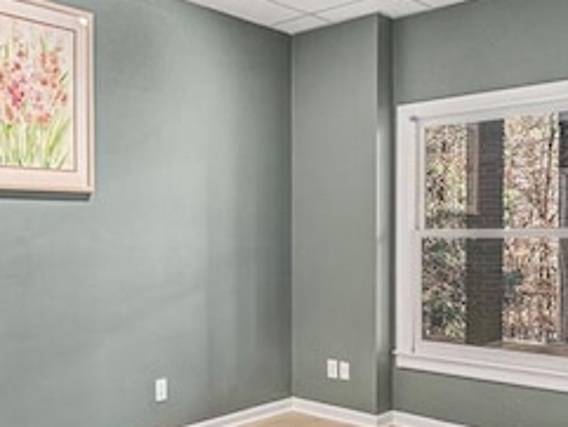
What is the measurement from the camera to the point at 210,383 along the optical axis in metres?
4.33

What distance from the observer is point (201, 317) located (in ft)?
14.0

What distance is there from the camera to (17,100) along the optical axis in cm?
325

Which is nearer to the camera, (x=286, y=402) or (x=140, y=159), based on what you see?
(x=140, y=159)

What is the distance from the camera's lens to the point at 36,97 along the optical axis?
334 cm

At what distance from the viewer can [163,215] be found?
4066 millimetres

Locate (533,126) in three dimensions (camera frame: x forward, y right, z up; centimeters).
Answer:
(430, 139, 49)

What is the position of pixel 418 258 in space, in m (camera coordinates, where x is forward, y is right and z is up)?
(4.68, 0.83, -0.30)

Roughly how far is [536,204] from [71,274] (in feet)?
8.71

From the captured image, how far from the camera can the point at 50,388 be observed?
11.1 feet

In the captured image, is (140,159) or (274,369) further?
(274,369)

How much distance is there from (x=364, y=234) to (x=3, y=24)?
100 inches

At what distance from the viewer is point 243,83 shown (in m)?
4.67

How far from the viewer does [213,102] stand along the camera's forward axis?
4.43 metres

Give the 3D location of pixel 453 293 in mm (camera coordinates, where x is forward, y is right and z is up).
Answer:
(4584, 1029, -510)

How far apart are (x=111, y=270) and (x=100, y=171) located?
1.78ft

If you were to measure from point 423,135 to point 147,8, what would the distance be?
1.93m

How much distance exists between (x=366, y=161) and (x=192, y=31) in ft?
4.53

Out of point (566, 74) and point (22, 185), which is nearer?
point (22, 185)

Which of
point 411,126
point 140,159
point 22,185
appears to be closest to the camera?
point 22,185

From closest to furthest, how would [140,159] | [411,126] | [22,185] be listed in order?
1. [22,185]
2. [140,159]
3. [411,126]

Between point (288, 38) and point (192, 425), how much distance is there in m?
2.72

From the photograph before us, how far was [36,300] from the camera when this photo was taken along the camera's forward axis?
334 cm
